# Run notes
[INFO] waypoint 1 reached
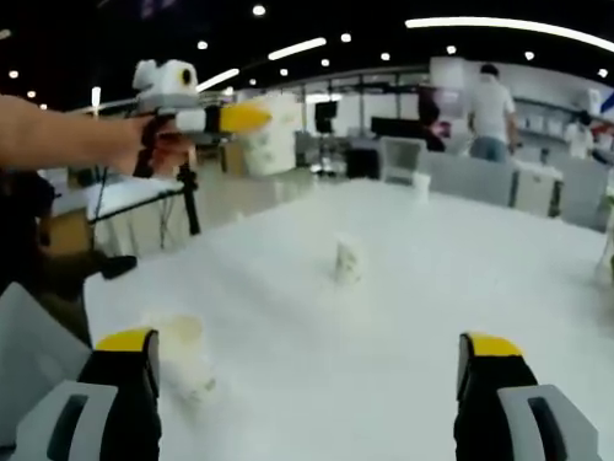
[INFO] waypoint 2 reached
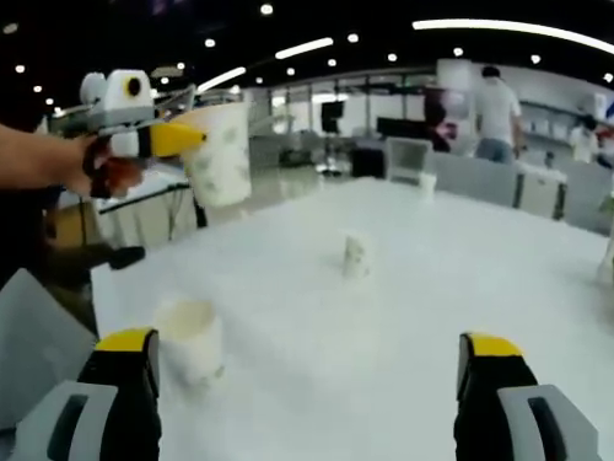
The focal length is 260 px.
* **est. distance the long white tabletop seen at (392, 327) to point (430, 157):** 95.4 cm
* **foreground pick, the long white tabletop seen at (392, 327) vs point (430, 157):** the long white tabletop seen at (392, 327)
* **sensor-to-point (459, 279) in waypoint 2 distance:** 42.5 cm
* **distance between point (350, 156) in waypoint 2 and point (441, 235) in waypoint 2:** 461.2 cm
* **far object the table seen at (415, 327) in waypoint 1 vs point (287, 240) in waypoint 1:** point (287, 240) in waypoint 1
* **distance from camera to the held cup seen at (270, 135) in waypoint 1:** 25.3 cm
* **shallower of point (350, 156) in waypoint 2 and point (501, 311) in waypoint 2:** point (501, 311) in waypoint 2
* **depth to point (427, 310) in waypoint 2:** 36.2 cm
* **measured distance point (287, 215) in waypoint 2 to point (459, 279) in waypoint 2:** 51.1 cm
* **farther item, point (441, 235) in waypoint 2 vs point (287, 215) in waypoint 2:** point (287, 215) in waypoint 2
